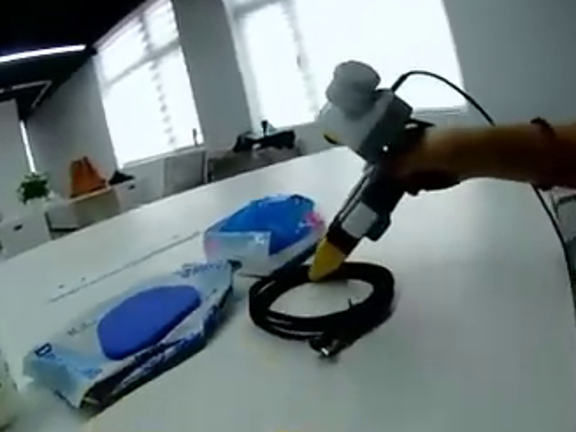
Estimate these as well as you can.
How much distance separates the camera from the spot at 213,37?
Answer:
3.24 metres
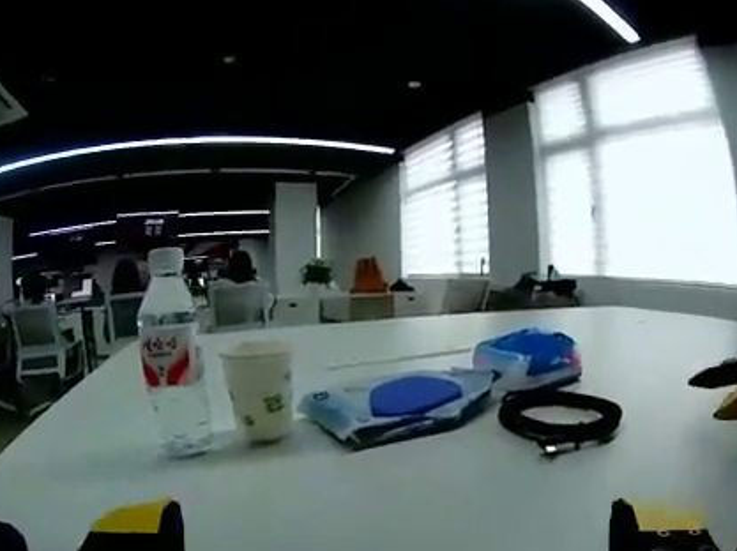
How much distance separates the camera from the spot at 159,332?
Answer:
0.26 metres
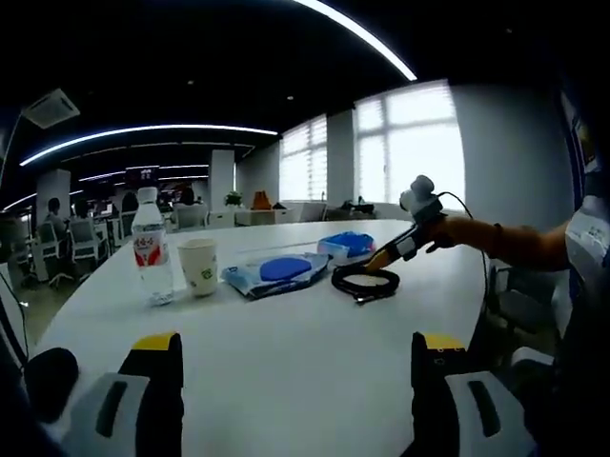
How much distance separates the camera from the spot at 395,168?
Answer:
2.53 metres
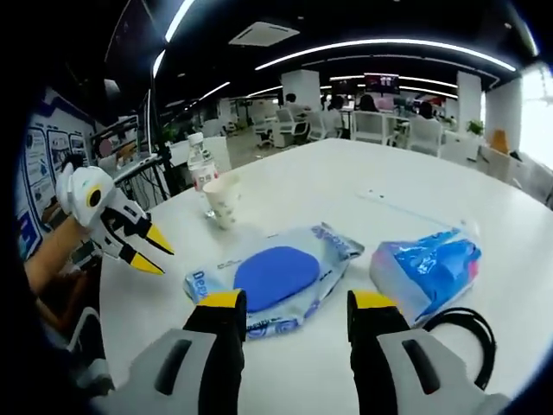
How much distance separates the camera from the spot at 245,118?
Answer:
5.06 metres
